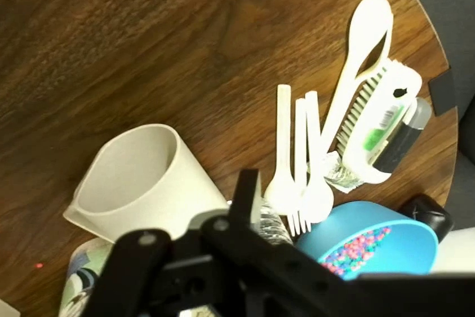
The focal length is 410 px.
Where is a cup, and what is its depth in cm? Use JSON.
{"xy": [146, 196], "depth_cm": 25.3}
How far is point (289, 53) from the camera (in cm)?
32.6
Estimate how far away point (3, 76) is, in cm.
26.2
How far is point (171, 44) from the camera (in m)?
0.289
